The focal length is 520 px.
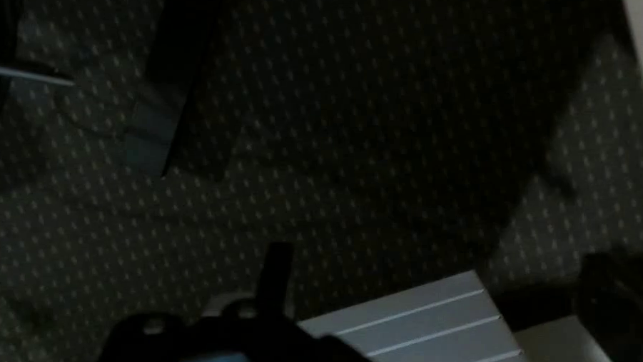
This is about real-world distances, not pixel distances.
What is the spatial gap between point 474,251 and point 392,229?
0.134 metres

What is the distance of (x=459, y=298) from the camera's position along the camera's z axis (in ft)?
2.000

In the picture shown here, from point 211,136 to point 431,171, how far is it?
0.355 m

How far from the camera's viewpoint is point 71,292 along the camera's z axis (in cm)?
93.4

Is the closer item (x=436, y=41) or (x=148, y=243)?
(x=436, y=41)

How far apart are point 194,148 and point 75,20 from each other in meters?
0.269

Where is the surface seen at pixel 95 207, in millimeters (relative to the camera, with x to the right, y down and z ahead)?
(-380, 45, 902)

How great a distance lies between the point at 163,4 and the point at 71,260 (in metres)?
0.465

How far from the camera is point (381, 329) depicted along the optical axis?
0.609 metres

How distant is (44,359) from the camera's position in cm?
96.1

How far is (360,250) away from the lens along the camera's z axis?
2.790 feet

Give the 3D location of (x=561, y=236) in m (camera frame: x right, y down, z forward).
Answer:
(0.374, 0.087, 0.797)

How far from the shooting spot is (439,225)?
82.4 centimetres

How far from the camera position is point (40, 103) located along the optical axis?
0.883 metres

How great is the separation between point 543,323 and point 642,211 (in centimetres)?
22.7

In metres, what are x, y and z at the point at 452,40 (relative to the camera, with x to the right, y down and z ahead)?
(0.195, -0.208, 0.779)

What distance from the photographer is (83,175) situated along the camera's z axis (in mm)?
895

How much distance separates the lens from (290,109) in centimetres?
83.1

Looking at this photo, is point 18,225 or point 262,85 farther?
point 18,225

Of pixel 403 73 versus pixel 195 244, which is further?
pixel 195 244

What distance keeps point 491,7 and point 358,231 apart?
39.2 cm
